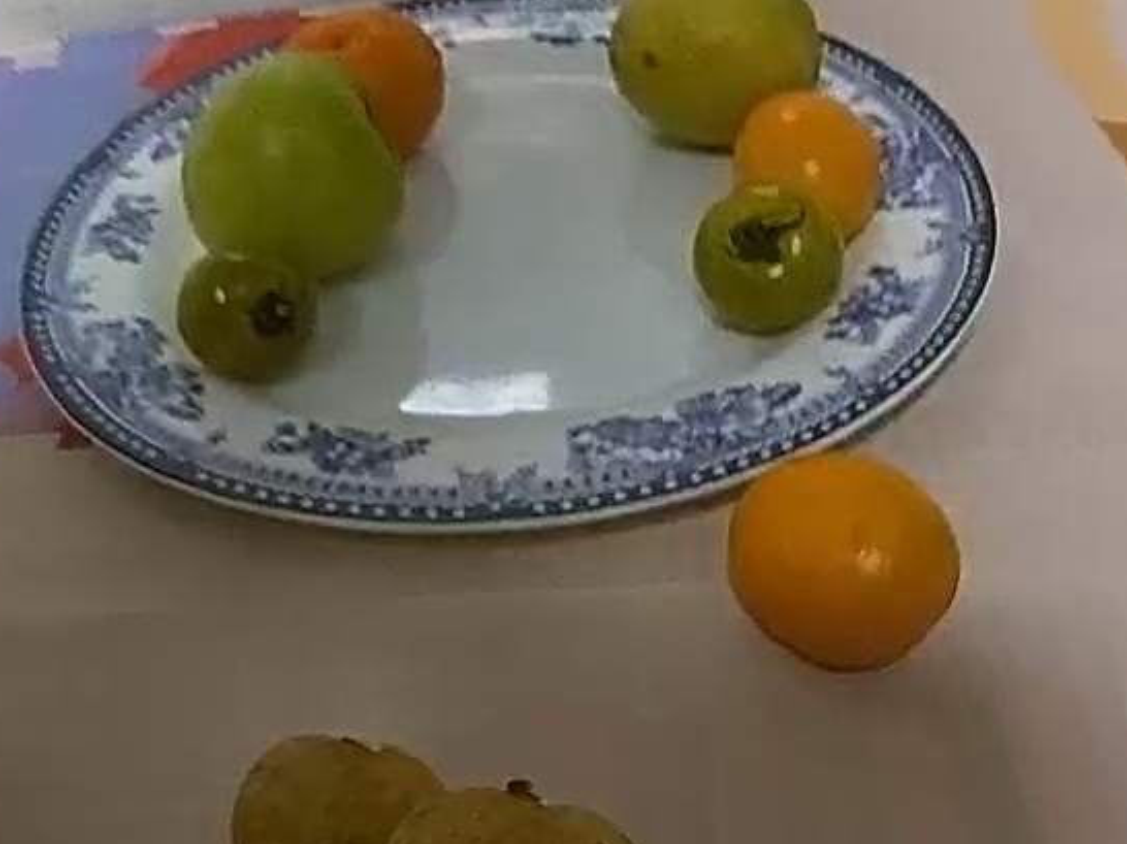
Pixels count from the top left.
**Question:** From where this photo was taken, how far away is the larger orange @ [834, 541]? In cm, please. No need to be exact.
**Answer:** roughly 18cm

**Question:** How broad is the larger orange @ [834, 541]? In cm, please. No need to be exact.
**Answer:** roughly 3cm

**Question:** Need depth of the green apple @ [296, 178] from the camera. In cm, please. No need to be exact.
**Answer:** roughly 24cm

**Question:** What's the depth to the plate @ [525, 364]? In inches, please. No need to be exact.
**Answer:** roughly 10in

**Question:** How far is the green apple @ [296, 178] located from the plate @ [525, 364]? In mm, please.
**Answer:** roughly 59mm

